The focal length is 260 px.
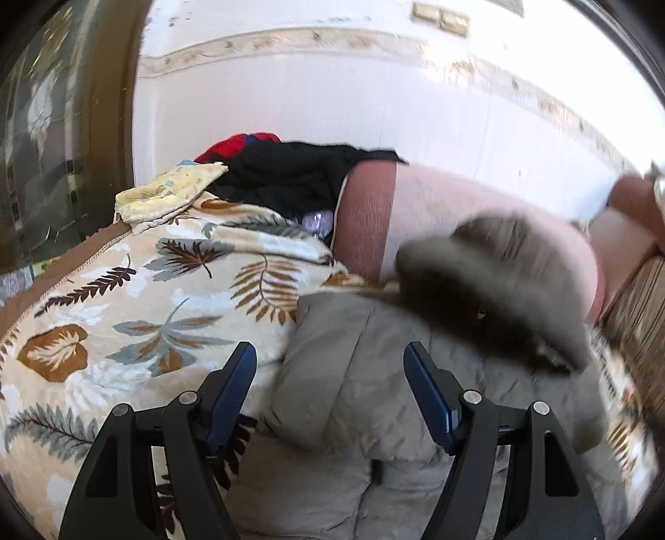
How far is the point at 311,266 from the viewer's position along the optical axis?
0.45m

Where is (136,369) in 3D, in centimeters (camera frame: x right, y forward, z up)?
(-21.9, 21.3, -10.3)

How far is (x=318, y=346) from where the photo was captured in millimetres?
225

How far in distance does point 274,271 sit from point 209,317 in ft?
0.44

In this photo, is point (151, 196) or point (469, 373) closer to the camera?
point (469, 373)

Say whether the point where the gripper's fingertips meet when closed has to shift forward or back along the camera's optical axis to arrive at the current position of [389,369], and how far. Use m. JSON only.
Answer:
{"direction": "forward", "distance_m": 0.075}

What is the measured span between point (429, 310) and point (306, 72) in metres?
0.71

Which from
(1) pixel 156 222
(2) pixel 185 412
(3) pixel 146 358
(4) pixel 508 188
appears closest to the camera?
(2) pixel 185 412

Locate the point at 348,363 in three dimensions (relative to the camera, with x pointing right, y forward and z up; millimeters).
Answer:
(15, 209, -72)

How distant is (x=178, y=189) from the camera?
1.687 feet

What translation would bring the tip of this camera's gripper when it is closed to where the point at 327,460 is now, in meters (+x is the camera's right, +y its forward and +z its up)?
(-0.002, 0.033, -0.108)

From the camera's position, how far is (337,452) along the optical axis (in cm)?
15.9

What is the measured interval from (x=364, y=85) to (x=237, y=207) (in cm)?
48.0

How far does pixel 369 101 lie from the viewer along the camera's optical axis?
1.890 ft

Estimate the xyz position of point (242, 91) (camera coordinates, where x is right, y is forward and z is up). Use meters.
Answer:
(-0.277, 0.604, 0.582)

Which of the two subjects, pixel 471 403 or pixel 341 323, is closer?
pixel 471 403

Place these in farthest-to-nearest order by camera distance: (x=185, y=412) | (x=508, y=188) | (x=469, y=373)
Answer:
(x=508, y=188) → (x=469, y=373) → (x=185, y=412)

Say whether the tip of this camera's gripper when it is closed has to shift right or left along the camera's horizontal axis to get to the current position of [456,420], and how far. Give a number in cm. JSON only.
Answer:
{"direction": "right", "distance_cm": 4.0}

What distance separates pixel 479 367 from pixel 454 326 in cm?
6.2

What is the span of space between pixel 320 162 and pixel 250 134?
0.26 m

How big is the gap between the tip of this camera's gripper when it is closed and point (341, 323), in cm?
12.0

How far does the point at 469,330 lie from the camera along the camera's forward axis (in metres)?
0.26

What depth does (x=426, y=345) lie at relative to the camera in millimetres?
235

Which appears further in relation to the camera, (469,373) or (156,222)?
(156,222)

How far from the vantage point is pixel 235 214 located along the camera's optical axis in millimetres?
488

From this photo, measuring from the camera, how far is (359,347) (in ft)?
0.74

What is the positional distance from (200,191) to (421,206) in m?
0.48
